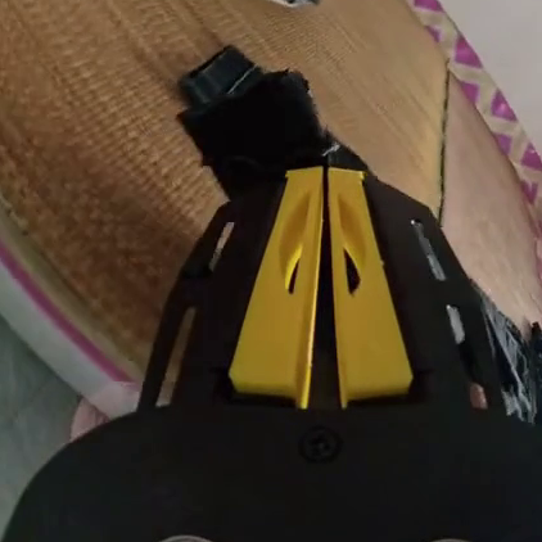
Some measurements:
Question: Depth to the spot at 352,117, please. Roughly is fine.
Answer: 58 centimeters

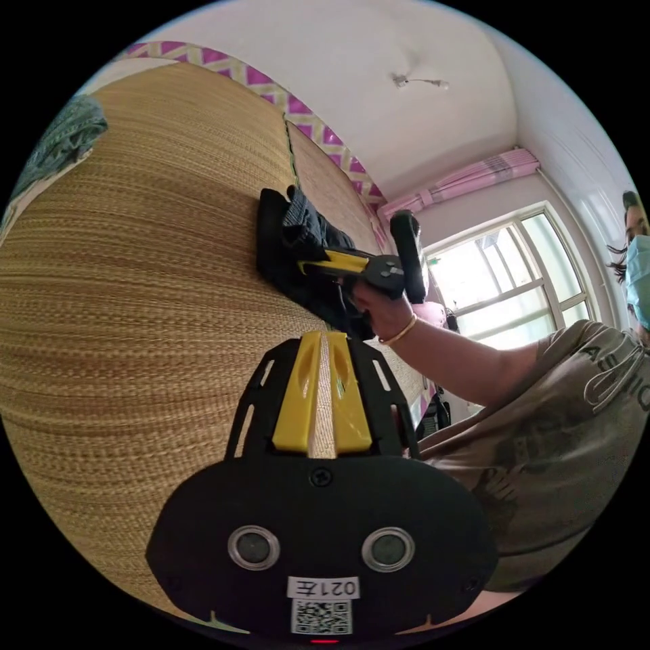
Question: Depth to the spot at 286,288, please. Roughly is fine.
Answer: 31 centimeters

